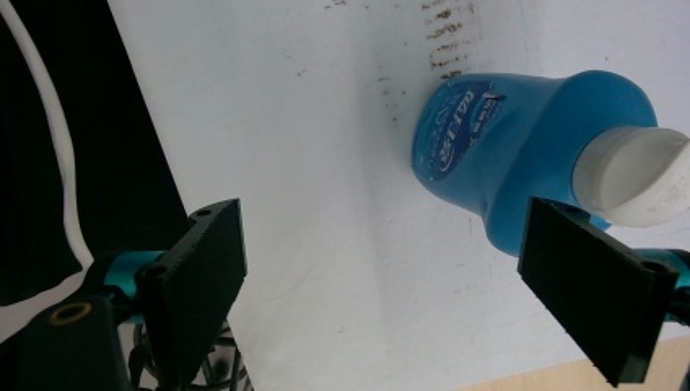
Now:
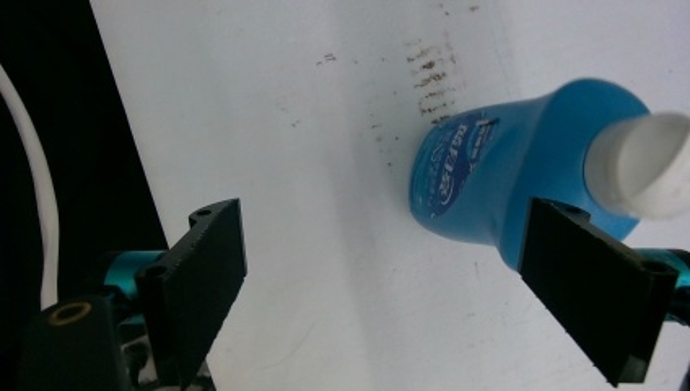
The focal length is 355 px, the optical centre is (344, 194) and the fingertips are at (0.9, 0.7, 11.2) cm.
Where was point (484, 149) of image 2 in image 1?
[486, 125]
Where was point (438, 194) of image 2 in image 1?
[438, 159]
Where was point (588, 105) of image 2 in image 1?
[593, 102]
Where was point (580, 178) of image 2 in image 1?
[568, 179]
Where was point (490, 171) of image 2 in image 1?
[488, 152]
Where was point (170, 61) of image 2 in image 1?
out of view
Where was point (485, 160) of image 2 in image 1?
[485, 138]
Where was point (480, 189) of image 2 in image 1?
[477, 167]
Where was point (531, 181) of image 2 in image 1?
[524, 172]
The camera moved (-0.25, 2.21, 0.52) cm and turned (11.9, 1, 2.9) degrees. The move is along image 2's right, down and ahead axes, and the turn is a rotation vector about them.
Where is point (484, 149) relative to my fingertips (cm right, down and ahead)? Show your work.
Same point in image 1: (486, 125)
Lens distortion: small
Corrected for the turn = (486, 125) rotated by (-11.9, -1, -2.9) degrees = (474, 193)
Parallax in y = 193 − 149 = 44 px
Pixels from centre = 193 − 194 = -1 px
Depth = (focal length × move down − pixels from centre × move ahead) / parallax = (355 × 2.21 − (-1) × 0.52) / 44 = (784.55 − (-0.52)) / 44 = 785.07 / 44 = 17.8 cm
Right of the camera = (x − centre x) × depth / focal length = (484 − 344) × 17.8 / 355 = 7.0 cm
Down from the camera = (y − centre y) × depth / focal length = (149 − 194) × 17.8 / 355 = -2.3 cm
From the fingertips = (right, down, depth) − fingertips = (7.0, -2.3, 17.8) − (0.9, 0.7, 11.2) = (6.1, -3.0, 6.6) cm
Between the fingers? no
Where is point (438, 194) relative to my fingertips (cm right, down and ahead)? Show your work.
Same point in image 1: (438, 159)
Lens distortion: small
Corrected for the turn = (438, 159) rotated by (-11.9, -1, -2.9) degrees = (431, 228)
Parallax in y = 228 − 194 = 34 px
Pixels from centre = 228 − 194 = 34 px
Depth = (focal length × move down − pixels from centre × move ahead) / parallax = (355 × 2.21 − 34 × 0.52) / 34 = (784.55 − 17.68) / 34 = 766.87 / 34 = 22.6 cm
Right of the camera = (x − centre x) × depth / focal length = (438 − 344) × 22.6 / 355 = 6.0 cm
Down from the camera = (y − centre y) × depth / focal length = (194 − 194) × 22.6 / 355 = 0.0 cm
From the fingertips = (right, down, depth) − fingertips = (6.0, 0.0, 22.6) − (0.9, 0.7, 11.2) = (5.1, -0.7, 11.4) cm
Between the fingers? no
